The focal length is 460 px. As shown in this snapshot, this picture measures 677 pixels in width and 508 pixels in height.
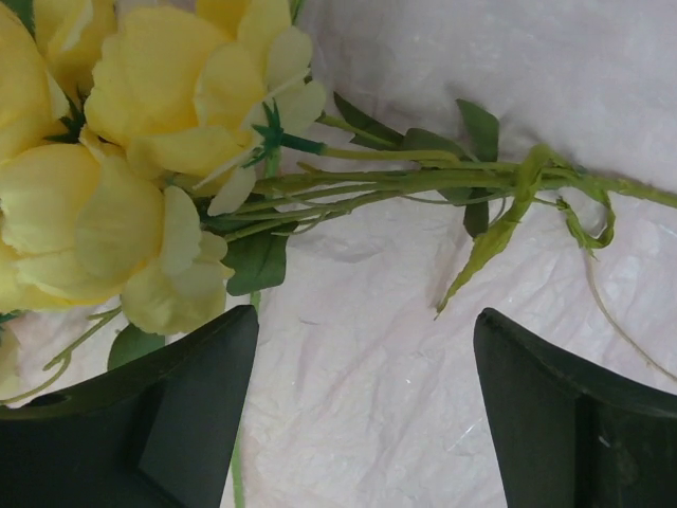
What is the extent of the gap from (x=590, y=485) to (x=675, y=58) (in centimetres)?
18.8

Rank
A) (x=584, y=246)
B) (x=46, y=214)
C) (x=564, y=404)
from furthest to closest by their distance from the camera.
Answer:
1. (x=584, y=246)
2. (x=46, y=214)
3. (x=564, y=404)

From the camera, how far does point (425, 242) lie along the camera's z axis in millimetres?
214

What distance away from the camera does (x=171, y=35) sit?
0.340 feet

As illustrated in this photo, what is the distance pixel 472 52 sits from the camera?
17.2 centimetres

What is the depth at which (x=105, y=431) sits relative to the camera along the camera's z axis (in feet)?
0.222

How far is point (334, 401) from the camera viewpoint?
261 millimetres

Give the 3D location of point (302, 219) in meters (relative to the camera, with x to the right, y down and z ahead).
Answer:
(-0.015, -0.014, 0.191)

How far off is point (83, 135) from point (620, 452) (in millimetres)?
119

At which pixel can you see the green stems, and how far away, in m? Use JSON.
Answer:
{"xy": [404, 180], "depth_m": 0.184}

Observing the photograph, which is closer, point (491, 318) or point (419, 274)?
point (491, 318)

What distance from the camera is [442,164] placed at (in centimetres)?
18.0

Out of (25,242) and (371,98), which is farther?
(371,98)

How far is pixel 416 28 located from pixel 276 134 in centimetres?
8.2

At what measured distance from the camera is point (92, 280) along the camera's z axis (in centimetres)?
10.6

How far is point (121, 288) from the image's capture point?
4.35 inches

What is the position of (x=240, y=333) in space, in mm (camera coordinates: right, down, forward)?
(-28, 23, 134)

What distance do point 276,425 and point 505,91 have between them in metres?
0.213
